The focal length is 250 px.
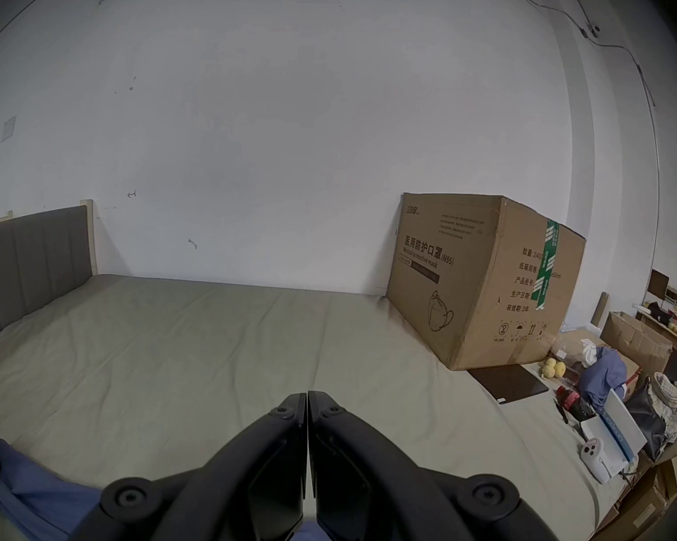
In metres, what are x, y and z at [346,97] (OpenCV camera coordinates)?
(0.053, -0.760, 0.940)

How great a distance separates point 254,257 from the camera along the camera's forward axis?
1.060m

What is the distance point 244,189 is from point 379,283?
29.67 inches

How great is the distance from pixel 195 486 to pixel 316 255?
108.5cm

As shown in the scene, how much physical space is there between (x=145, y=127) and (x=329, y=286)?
1160mm

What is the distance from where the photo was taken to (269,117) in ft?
2.979

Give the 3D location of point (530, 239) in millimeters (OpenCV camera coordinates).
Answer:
(542, -96, 576)

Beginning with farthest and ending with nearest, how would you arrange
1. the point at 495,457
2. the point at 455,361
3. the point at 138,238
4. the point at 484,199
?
the point at 138,238 → the point at 455,361 → the point at 484,199 → the point at 495,457

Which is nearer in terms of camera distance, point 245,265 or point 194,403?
point 194,403

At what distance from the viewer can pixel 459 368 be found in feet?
2.153

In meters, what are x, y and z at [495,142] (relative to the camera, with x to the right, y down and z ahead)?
(0.880, -0.710, 1.107)

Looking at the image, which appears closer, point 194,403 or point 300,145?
point 194,403

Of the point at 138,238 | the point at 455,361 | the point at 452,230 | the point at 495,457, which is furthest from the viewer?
the point at 138,238

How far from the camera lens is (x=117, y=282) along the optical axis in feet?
2.726

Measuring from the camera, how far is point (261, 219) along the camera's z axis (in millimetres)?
1022

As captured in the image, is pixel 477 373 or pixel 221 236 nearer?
pixel 477 373

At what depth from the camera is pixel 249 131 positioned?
90.8 centimetres

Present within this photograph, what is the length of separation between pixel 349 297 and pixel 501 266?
0.662 m

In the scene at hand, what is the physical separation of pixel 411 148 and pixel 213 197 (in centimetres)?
90.8

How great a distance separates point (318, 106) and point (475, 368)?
1.148 metres

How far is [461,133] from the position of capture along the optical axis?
1.068 m

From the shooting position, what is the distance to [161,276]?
0.987 metres

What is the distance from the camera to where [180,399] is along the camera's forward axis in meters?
0.378
